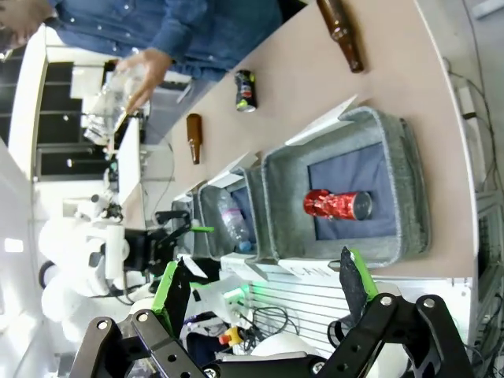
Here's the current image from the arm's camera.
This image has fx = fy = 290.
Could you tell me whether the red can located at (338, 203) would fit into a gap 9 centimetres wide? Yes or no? yes
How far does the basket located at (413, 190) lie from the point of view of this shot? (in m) Maybe 0.364 metres.
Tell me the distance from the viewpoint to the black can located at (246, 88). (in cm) 73.5 centimetres or so.
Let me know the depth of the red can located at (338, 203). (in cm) The camera is 48.4 centimetres from the red can located at (338, 203).
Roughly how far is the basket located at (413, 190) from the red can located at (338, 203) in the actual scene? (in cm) 14.6 centimetres or so.
